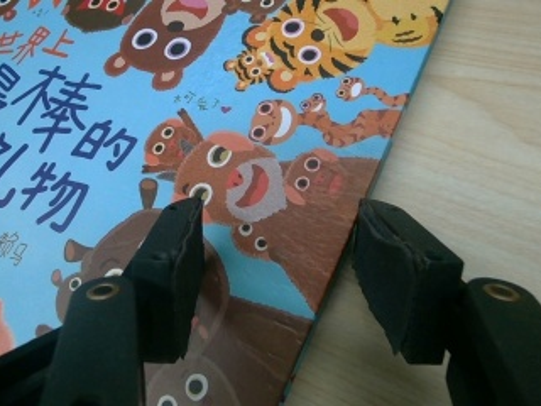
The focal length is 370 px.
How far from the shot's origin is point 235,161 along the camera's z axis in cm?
11.2

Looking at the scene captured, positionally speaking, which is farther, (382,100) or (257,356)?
(382,100)

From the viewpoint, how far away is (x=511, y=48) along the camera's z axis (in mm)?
133

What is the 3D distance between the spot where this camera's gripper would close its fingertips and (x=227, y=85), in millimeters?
53

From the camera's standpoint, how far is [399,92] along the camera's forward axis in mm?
112

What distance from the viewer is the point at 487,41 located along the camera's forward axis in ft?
0.446

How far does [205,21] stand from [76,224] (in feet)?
0.324

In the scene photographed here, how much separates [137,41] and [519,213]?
15.4cm

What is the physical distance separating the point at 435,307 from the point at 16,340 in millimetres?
110

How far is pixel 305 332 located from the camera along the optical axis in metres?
0.089

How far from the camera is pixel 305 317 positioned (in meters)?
0.090

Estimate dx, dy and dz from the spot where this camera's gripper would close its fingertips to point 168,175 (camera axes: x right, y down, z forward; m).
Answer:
(-0.035, -0.015, 0.003)

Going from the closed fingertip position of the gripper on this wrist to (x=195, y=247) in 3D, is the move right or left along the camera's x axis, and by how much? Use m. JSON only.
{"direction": "left", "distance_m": 0.019}

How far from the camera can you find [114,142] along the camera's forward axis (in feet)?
0.424

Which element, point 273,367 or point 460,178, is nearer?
point 273,367

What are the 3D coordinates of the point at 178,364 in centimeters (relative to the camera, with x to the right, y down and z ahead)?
(-2.3, 4.1, 9.1)

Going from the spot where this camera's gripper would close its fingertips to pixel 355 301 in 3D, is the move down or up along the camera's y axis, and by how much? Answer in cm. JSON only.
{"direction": "down", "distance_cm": 2.3}

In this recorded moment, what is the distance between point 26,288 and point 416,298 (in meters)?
0.111

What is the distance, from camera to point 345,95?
0.372ft

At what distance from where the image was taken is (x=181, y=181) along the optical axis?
11.3 cm

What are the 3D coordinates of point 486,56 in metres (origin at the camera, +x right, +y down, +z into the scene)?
(0.076, -0.052, 0.134)

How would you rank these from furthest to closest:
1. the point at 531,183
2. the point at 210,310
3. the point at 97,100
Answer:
the point at 97,100, the point at 531,183, the point at 210,310

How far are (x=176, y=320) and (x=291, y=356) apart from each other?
0.105 feet

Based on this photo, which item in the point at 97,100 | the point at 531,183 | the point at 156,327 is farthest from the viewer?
the point at 97,100

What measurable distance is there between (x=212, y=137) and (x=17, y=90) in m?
0.107

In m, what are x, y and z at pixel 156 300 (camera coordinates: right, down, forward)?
(-0.022, 0.018, 0.068)

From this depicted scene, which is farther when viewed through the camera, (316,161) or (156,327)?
(316,161)
